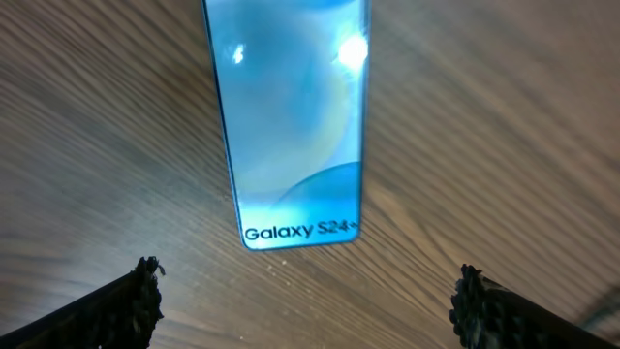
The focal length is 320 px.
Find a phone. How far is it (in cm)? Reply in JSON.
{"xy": [289, 44], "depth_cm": 15.0}
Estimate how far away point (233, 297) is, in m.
0.226
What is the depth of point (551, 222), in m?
0.229
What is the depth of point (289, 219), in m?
0.193
